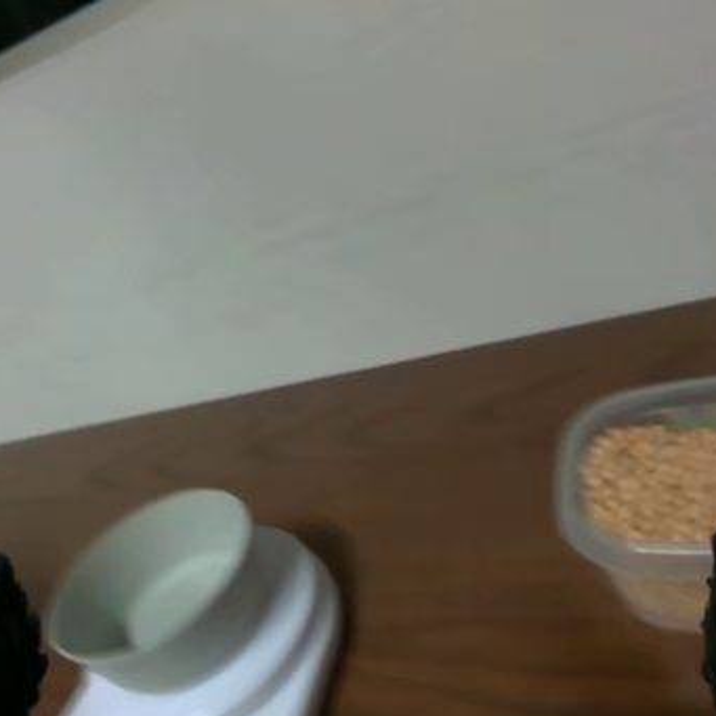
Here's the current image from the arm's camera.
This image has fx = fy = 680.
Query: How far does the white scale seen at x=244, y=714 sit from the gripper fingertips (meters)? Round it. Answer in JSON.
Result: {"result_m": 0.28}
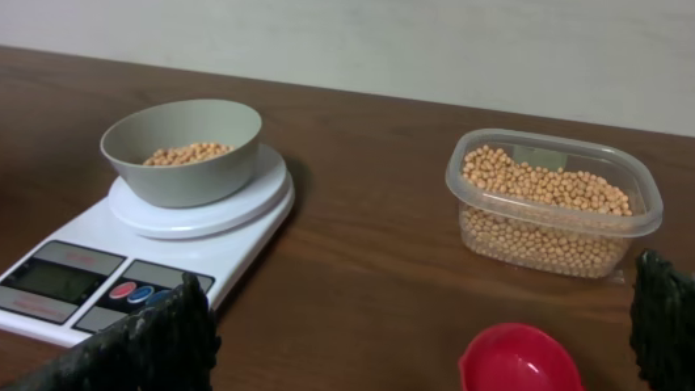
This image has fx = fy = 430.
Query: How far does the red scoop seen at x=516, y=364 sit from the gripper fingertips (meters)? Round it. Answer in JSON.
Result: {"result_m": 0.19}
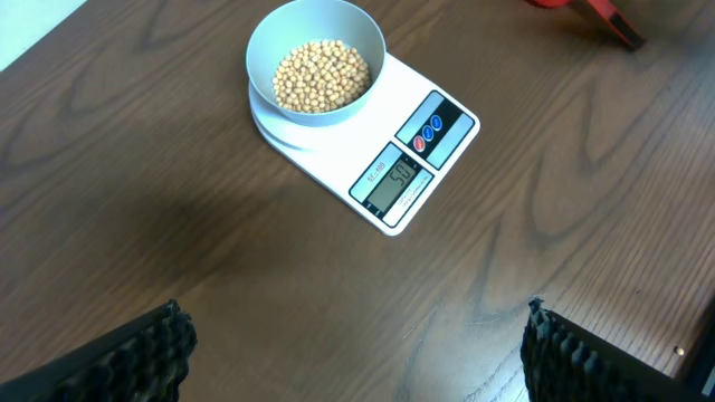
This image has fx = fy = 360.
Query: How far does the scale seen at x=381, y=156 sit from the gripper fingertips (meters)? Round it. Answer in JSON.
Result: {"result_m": 0.26}
